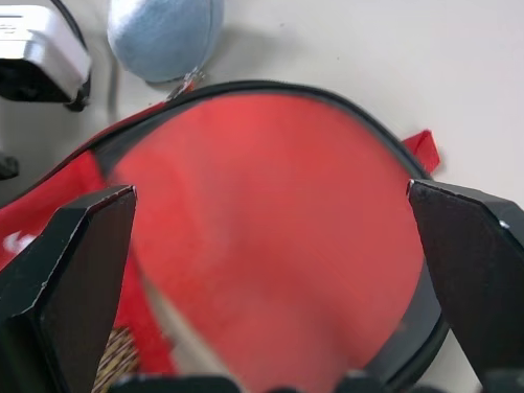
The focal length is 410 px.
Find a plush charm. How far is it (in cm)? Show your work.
Position in the image: (167, 2)
Endpoints: (110, 6), (223, 10)
Span in the image = √((223 - 110)² + (10 - 6)²) = 113 px
Real span ≈ 7.1 cm
Depth = focal length · real span / span in the image = 410 · 7.1 / 113 = 25.8 cm
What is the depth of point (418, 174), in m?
0.208
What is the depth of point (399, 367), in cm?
16.8
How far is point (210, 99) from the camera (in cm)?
22.7
